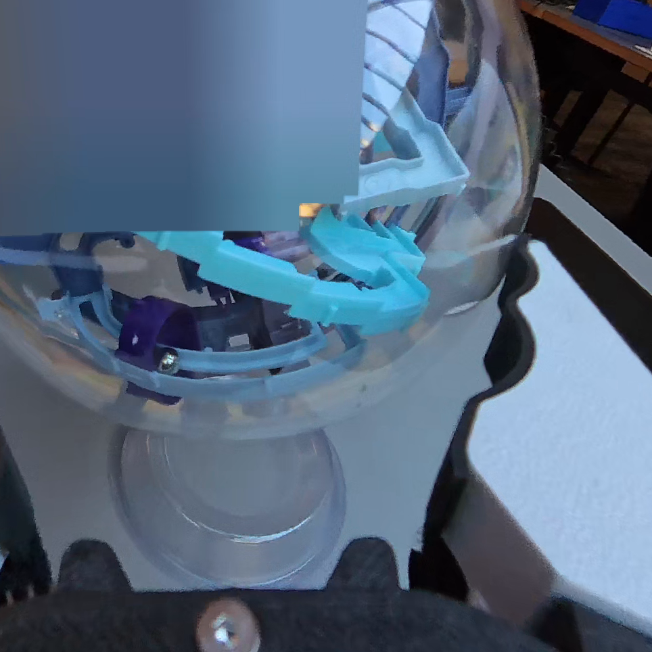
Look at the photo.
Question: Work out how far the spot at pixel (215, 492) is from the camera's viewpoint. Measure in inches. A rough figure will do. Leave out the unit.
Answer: 10

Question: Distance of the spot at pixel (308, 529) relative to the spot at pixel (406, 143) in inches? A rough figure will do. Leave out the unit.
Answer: 8

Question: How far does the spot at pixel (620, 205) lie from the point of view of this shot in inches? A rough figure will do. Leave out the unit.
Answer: 118

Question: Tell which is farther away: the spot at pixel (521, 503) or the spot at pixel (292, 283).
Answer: spot at pixel (292, 283)

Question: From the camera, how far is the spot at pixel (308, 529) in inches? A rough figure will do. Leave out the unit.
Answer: 10

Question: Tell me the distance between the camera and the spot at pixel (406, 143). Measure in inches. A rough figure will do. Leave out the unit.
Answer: 4

